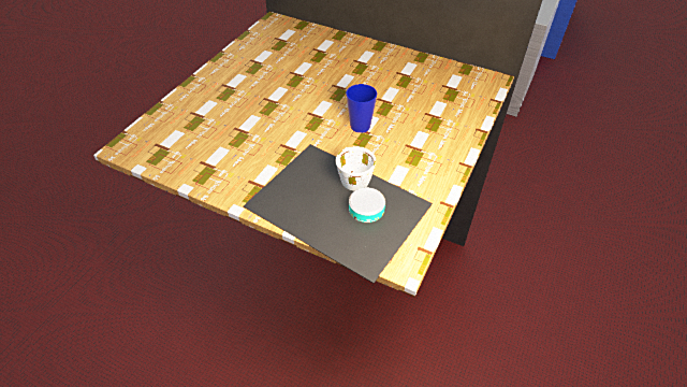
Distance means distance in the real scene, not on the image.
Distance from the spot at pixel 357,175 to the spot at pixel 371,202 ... 7.2 cm
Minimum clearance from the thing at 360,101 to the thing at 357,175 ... 12.9 cm
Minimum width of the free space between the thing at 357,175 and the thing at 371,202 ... 1.4 cm
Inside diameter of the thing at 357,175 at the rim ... 8.8 cm
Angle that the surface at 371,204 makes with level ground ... 0°
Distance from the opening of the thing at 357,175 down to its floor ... 6.8 cm
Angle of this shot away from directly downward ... 42°
